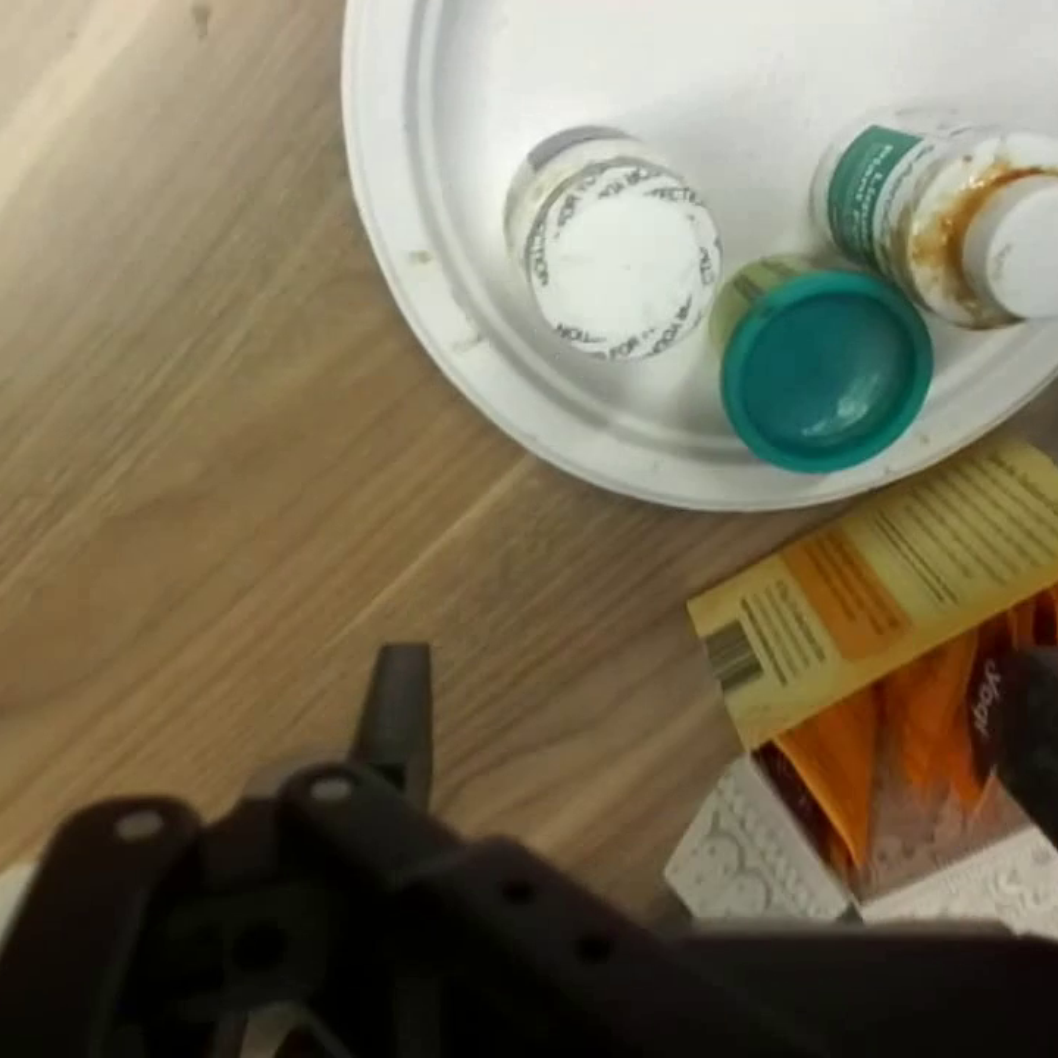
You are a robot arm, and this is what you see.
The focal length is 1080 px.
[request] Suppose another picture is butted against this photo's right edge. Is the green-labelled white bottle seen at (x=873, y=184) nearer that shared border than the opposite edge? Answer in JSON.
[reply] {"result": "yes"}
[request] Would panning the wrist camera slightly right bring the green-lidded tub seen at (x=828, y=372) nearer the image centre? Answer in JSON.
[reply] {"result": "yes"}
